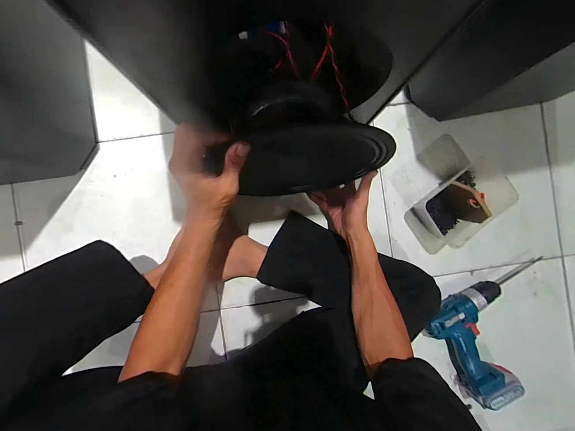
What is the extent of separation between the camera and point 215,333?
0.564m

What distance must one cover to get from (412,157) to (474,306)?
1.129ft

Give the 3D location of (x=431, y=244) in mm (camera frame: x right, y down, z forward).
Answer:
(329, 66, 587)

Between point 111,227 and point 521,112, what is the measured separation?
3.220 feet

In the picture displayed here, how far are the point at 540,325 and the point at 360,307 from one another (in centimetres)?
49.9

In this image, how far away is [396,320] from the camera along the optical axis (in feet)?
1.396

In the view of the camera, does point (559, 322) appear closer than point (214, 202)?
No

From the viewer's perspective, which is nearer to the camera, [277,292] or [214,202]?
[214,202]

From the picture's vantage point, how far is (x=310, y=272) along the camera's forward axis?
1.812ft

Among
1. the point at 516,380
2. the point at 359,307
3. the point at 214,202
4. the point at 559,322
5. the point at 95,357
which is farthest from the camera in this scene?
the point at 559,322

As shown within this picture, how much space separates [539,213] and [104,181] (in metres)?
1.015

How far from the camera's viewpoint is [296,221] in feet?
1.876

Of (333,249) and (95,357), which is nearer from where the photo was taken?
(95,357)

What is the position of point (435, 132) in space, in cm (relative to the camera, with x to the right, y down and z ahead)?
(33.6, -18.8, 58.6)

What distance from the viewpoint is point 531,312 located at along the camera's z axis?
1.990ft

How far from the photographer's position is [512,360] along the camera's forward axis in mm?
648

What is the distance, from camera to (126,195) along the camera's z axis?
558 mm

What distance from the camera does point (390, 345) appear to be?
40.9 cm

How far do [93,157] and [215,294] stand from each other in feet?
1.289

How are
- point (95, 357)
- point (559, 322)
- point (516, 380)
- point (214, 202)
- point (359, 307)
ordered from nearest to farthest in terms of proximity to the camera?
point (214, 202) → point (95, 357) → point (359, 307) → point (516, 380) → point (559, 322)

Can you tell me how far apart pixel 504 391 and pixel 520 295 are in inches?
8.94

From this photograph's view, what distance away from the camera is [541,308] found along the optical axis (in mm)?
596

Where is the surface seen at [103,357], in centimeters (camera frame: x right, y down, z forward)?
(-25.3, 19.5, 35.4)
